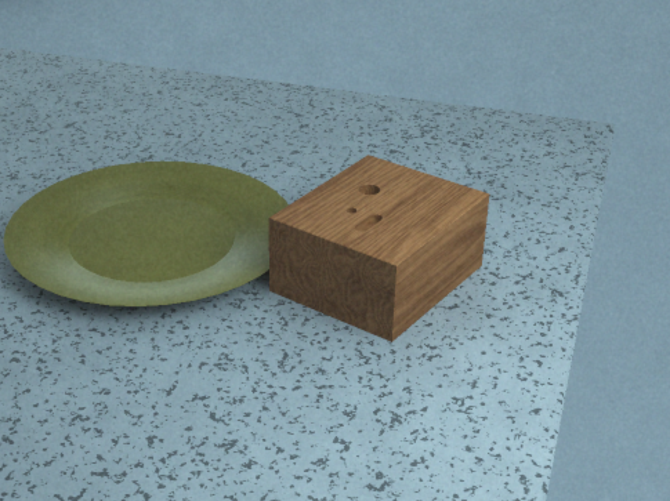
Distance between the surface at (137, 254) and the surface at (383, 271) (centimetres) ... 22.2 cm
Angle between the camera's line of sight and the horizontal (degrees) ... 31°
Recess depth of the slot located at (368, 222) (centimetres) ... 0.7 cm
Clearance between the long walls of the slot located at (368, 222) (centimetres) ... 1.0 cm
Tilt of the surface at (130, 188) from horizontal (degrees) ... 16°
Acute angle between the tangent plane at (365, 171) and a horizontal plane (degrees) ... 0°
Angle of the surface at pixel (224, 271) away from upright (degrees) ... 76°
